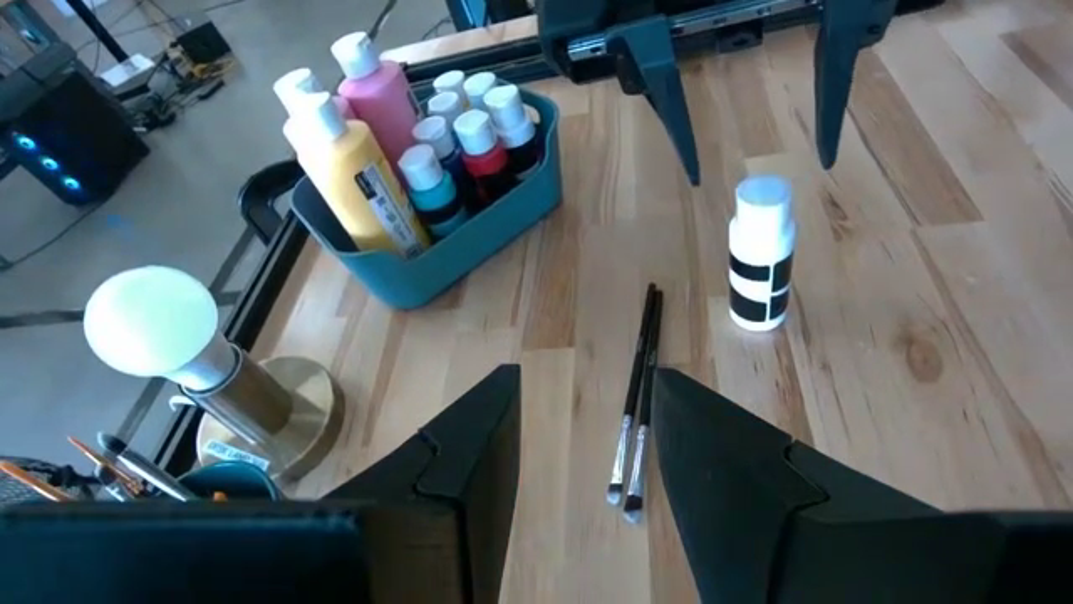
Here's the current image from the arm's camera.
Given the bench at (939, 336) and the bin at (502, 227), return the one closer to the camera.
bench
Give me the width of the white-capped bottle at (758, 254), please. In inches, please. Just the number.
1.3
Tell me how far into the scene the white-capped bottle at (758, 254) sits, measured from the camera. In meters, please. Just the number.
0.288
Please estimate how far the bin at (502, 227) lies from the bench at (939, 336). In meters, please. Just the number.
0.294
